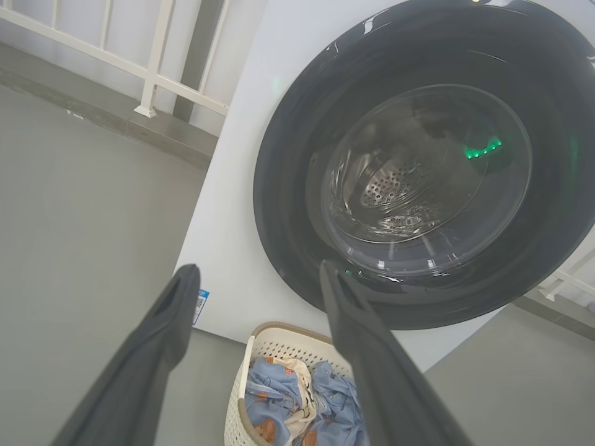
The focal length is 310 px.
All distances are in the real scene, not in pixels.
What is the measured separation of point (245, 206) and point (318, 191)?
0.110 metres

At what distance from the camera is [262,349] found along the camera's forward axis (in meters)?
0.586

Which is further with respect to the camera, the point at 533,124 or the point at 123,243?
the point at 123,243

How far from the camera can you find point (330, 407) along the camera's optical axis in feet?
1.867

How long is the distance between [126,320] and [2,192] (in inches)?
19.03

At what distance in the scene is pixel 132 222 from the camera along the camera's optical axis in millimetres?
800

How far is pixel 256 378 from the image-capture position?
21.27 inches

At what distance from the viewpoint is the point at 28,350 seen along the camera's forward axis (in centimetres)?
44.9

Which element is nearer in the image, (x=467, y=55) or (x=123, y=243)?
(x=467, y=55)

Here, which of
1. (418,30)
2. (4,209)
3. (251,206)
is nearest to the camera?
(418,30)

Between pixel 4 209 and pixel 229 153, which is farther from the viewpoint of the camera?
pixel 4 209

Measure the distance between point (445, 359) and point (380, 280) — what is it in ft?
1.978

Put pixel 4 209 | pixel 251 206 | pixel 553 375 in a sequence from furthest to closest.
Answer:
pixel 553 375 > pixel 4 209 > pixel 251 206

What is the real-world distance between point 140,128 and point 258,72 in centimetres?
91.6

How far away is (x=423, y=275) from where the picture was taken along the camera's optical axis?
531mm

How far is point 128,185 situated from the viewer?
35.79 inches

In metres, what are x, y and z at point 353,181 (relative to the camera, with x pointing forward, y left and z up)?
(0.476, -0.084, 0.064)

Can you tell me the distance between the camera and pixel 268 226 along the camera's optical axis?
44.4 cm

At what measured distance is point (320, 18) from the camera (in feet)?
1.103

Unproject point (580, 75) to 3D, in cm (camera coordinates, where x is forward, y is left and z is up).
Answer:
(35.0, -31.7, 16.6)

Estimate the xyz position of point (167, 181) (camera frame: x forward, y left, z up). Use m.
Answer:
(1.007, 0.445, 0.143)

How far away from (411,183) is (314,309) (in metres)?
0.282

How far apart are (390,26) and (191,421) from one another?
0.626 m
